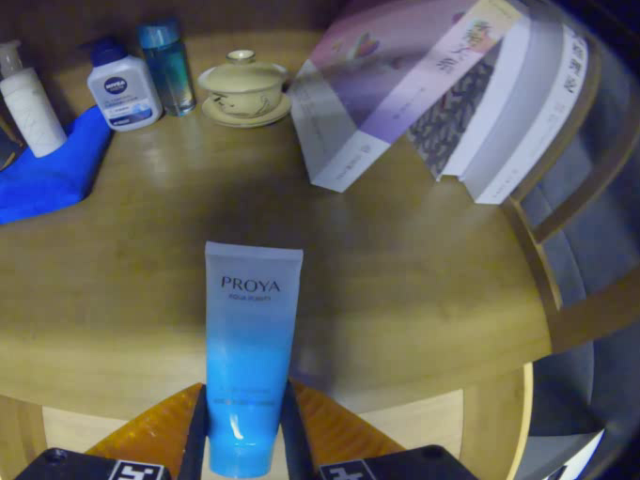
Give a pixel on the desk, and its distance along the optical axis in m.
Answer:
(391, 281), 0.199 m

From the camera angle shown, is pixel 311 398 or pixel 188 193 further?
pixel 188 193

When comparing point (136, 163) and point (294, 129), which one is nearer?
point (136, 163)

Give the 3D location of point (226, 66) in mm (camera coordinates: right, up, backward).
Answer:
(-71, 182, -219)

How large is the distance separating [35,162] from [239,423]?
33.6 cm

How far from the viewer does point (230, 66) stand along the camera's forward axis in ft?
0.713

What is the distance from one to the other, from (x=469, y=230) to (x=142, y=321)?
0.260m

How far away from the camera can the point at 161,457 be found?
0.055 meters

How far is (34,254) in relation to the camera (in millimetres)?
166

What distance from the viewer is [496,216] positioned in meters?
0.252

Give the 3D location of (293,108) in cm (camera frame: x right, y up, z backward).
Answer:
(-1.8, 14.8, -27.1)

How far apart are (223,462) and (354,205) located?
208mm

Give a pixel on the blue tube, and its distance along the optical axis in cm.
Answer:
(247,350), 10.4 cm

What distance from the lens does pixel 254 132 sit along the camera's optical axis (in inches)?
10.49

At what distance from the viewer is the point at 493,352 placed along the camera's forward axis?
181 millimetres

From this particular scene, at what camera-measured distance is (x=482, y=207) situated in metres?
0.254

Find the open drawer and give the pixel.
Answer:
[490, 431]

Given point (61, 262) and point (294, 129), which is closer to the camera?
point (61, 262)

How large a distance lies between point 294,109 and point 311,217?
0.139m

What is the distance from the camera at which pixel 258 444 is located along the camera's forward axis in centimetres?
9.8
